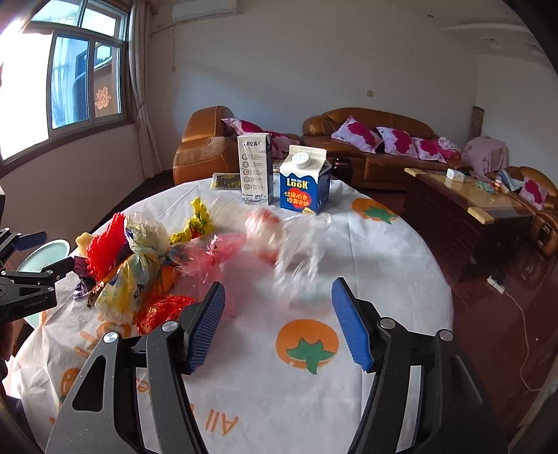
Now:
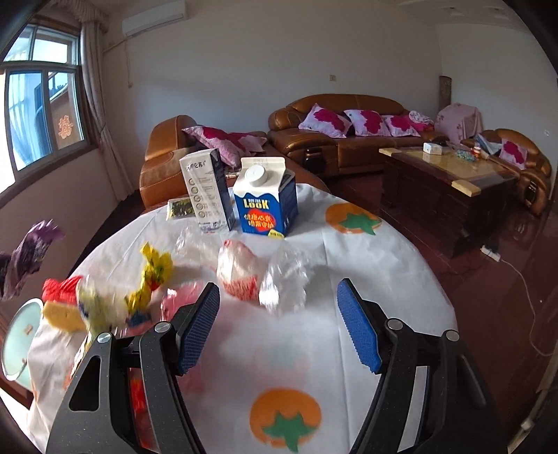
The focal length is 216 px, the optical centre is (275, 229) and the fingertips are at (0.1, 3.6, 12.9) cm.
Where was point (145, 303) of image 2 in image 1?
[184, 244]
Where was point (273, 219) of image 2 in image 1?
[310, 198]
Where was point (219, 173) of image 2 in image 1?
[269, 154]
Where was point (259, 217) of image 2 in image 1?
[298, 196]
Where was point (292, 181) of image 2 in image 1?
[329, 171]
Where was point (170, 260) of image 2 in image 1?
[212, 219]
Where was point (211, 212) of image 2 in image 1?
[256, 185]
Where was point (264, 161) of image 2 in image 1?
[309, 151]
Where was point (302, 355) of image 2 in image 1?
[324, 301]
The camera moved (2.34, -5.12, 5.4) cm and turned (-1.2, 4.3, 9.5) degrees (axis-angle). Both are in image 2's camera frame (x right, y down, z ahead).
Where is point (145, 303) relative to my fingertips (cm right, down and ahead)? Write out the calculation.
Same point in image 1: (184, 244)
Lens distortion: too large to triangulate
Depth by eye ~ 21.1 cm
Right of the camera ~ -15.5 cm
Down from the camera ~ 8.8 cm
From the fingertips = (right, down, depth) - fingertips = (-15.5, 8.8, 21.1) - (0.1, 3.6, 12.9) = (-15.6, 5.2, 8.2) cm
Between the fingers? no
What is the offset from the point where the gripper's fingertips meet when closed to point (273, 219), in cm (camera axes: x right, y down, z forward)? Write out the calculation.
Same point in image 1: (310, 198)
Lens distortion: small
Without the rotation = (310, 198) rotated by (1.2, -4.3, -9.5) degrees = (288, 190)
Parallax in y = 190 - 219 = -29 px
Pixels from centre = 190 - 229 = -39 px
Depth = (focal length * move down - pixels from centre * move ahead) / parallax = (216 * (-5.12) - (-39) * 5.4) / (-29) = (-1105.92 - (-210.6)) / (-29) = -895.32 / (-29) = 30.9 cm
Right of the camera = (x - centre x) * depth / focal length = (273 - 275) * 30.9 / 216 = -0.3 cm
Down from the camera = (y - centre y) * depth / focal length = (219 - 229) * 30.9 / 216 = -1.4 cm
From the fingertips = (right, down, depth) - fingertips = (-0.3, -1.4, 30.9) - (0.1, 3.6, 12.9) = (-0.4, -5.0, 18.0) cm
Between the fingers? no
